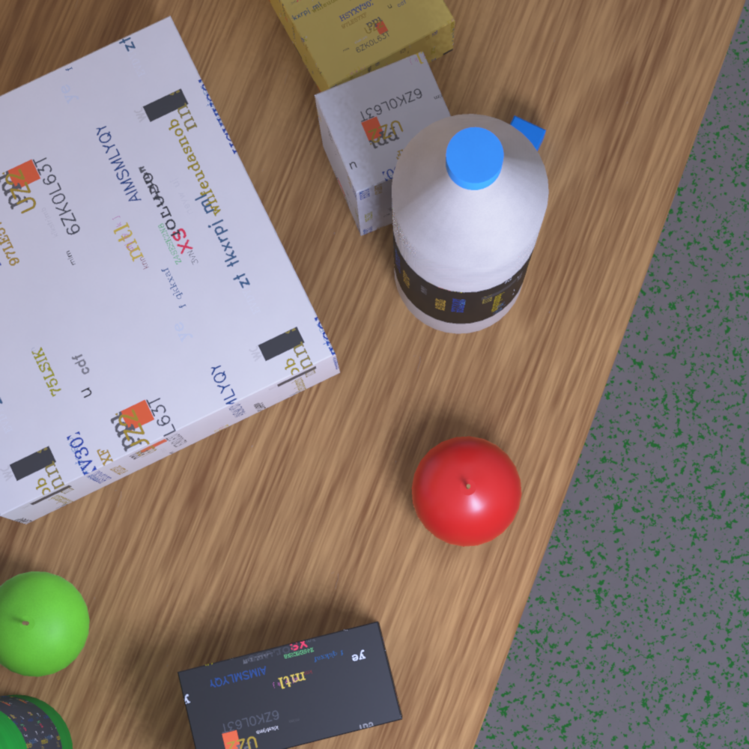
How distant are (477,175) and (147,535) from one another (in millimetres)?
412

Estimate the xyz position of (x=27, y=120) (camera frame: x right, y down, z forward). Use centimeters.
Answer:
(-22.3, -16.3, 125.6)

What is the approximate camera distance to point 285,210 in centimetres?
133.2

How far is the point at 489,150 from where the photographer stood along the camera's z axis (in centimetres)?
101.6

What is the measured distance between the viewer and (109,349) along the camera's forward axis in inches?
48.58

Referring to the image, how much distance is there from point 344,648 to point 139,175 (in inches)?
12.89

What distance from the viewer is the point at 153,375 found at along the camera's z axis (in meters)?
1.231

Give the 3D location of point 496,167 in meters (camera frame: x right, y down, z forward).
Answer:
(0.064, -0.108, 1.015)

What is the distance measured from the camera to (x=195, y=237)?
4.078 feet

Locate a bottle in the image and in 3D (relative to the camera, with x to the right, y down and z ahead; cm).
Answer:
(466,220), at (5.0, -8.3, 105.6)

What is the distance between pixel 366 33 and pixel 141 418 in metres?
0.293

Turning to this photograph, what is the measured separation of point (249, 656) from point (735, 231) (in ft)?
3.382

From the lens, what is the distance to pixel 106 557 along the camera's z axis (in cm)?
130.1

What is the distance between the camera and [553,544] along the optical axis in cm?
203.8

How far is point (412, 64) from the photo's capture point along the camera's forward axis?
1213mm

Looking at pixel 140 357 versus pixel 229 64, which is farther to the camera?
pixel 229 64
